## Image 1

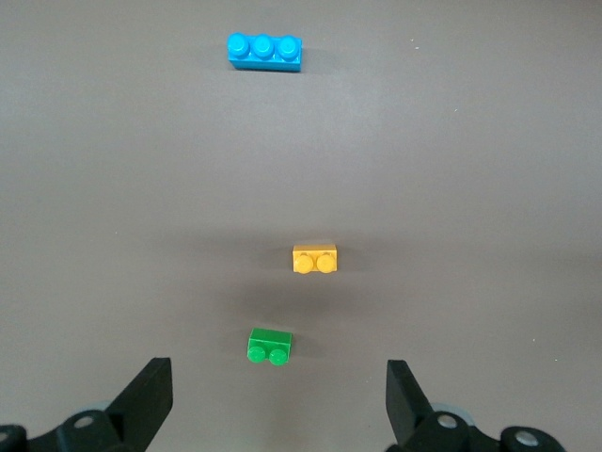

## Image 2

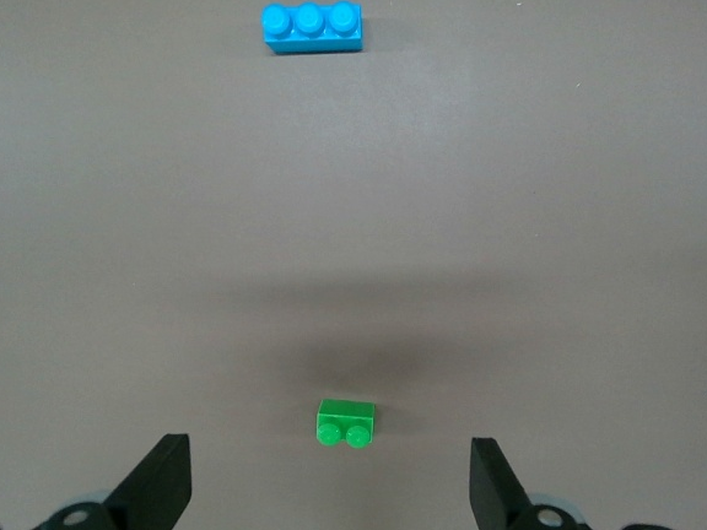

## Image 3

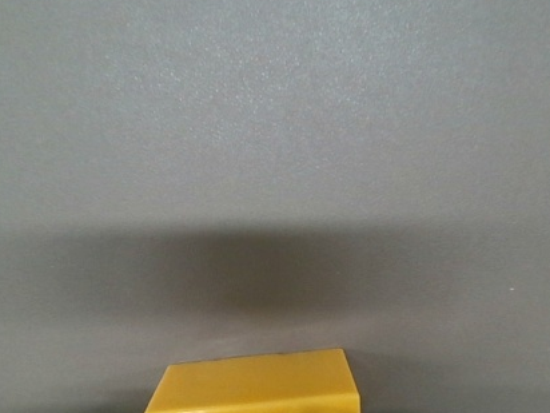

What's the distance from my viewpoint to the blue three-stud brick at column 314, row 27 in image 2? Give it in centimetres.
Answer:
45.0 centimeters
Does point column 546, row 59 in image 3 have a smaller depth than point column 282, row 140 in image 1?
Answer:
Yes
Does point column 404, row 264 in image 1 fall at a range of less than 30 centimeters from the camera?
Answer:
No
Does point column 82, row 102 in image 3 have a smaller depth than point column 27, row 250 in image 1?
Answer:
Yes
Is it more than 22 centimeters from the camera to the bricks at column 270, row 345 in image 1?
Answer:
Yes
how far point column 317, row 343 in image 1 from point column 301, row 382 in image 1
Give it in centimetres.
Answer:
7.5 centimeters
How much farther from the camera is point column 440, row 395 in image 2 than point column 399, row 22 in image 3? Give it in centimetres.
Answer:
38.5 centimeters
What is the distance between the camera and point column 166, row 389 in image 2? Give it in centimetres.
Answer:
56.7 centimeters
